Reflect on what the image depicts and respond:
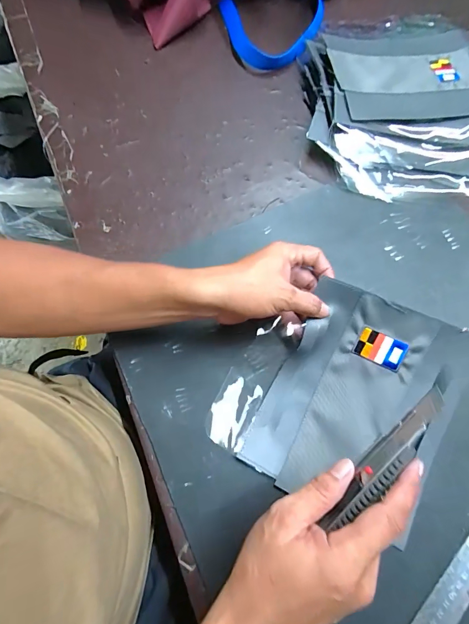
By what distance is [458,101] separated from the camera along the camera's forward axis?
44.2 centimetres

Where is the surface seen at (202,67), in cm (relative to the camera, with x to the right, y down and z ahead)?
(-5.4, -42.0, 57.0)

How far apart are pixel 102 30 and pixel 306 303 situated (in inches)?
28.24

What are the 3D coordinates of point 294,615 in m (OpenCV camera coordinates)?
(0.038, 0.192, 0.205)

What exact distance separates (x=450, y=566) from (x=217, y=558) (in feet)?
0.712

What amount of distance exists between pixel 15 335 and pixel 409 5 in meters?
0.866

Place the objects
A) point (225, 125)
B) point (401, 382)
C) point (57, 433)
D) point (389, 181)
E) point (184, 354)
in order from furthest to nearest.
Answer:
point (225, 125) → point (389, 181) → point (184, 354) → point (401, 382) → point (57, 433)

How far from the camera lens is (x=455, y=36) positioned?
1.660ft

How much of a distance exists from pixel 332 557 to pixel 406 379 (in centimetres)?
19.4

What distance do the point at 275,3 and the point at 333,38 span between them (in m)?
0.198

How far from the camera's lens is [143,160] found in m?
0.488

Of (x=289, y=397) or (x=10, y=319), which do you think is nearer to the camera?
(x=10, y=319)

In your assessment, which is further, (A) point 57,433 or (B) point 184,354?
(B) point 184,354

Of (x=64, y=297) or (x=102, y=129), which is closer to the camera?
(x=64, y=297)

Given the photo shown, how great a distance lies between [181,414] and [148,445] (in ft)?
0.149

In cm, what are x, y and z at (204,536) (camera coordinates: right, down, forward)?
(-2.8, 21.6, 31.6)

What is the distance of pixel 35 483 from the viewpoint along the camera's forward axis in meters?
0.244

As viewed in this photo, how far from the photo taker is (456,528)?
30.5cm

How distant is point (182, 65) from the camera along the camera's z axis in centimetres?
57.5

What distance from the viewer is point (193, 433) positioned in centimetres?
34.6

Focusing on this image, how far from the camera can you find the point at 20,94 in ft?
3.168

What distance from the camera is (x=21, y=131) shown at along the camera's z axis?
3.271 feet

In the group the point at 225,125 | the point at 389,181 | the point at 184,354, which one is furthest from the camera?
the point at 225,125
